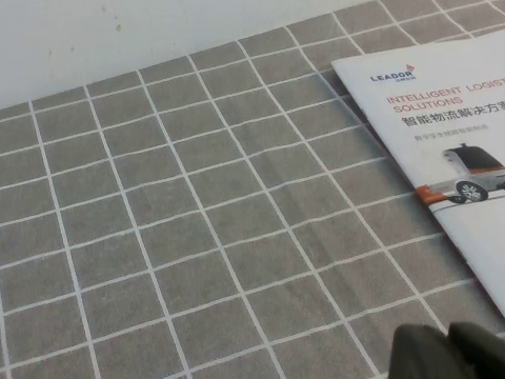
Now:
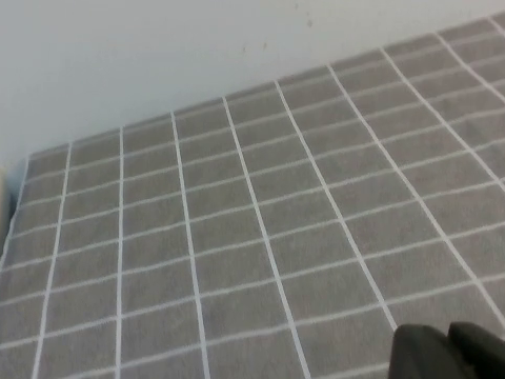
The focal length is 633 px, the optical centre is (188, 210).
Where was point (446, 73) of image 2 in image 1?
[250, 95]
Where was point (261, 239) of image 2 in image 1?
[74, 293]
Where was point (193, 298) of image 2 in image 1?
[3, 369]
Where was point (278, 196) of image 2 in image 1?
[91, 238]
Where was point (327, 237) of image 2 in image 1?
[139, 292]
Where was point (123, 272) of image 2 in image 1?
out of view
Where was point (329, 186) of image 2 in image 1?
[141, 229]
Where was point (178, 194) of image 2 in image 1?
out of view
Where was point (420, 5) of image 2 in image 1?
[227, 16]
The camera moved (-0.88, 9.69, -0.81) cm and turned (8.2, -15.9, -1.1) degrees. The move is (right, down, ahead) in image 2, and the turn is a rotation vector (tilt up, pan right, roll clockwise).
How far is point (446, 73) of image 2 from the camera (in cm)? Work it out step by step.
In image 1: (250, 95)
Lens distortion: small
Corrected for the turn = (250, 95) rotated by (-8.2, 15.9, 1.1) degrees = (436, 186)
Shift in y = 186 - 73 = 113 px
Pixels from centre = 186 - 210 = -24 px
Depth = (focal length · move down - pixels from centre · move ahead) / shift = (633 · 9.69 - (-24) · (-0.81)) / 113 = (6133.77 - 19.44) / 113 = 6114.33 / 113 = 54.1 cm
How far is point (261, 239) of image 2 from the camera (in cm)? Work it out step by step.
In image 1: (74, 293)
Lens distortion: small
Corrected for the turn = (74, 293) rotated by (-8.2, 15.9, 1.1) degrees = (248, 386)
Shift in y = 386 - 239 = 147 px
Pixels from centre = 386 - 210 = 176 px
Depth = (focal length · move down - pixels from centre · move ahead) / shift = (633 · 9.69 - 176 · (-0.81)) / 147 = (6133.77 - (-142.56)) / 147 = 6276.33 / 147 = 42.7 cm
